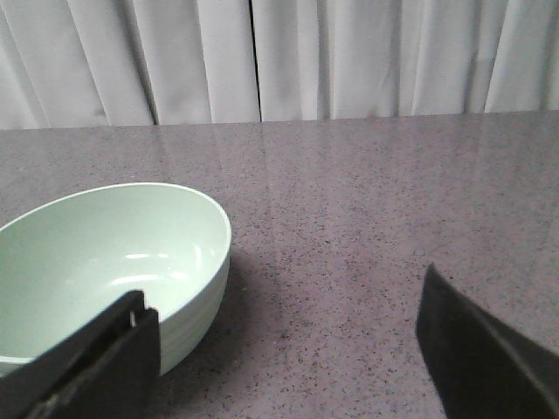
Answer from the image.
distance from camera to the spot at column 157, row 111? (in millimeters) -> 790 mm
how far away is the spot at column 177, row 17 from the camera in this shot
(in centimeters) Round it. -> 71 cm
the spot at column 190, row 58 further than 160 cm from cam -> no
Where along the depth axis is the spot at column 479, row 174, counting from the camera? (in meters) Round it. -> 0.57 m
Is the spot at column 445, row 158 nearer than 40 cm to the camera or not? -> no
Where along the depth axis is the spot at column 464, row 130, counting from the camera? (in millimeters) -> 687 mm
